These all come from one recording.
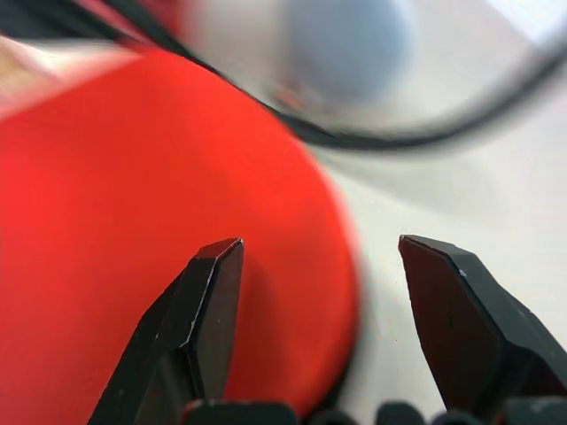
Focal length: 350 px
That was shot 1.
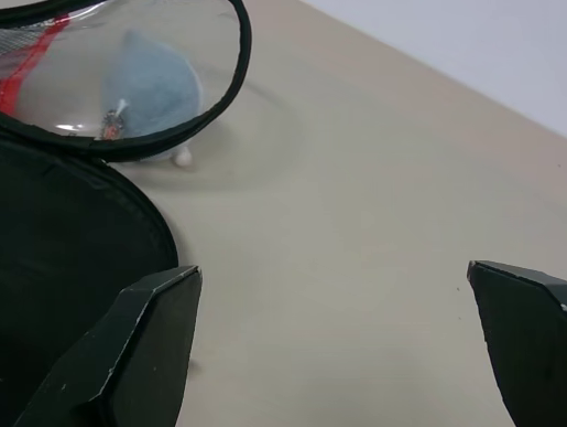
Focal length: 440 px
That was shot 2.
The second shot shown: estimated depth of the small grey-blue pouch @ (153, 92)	296 millimetres.
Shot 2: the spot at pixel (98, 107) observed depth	288 millimetres.
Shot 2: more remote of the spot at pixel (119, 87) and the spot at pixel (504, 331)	The spot at pixel (119, 87).
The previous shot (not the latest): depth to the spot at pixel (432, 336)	81 millimetres.
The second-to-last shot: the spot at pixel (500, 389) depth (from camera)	63 millimetres.
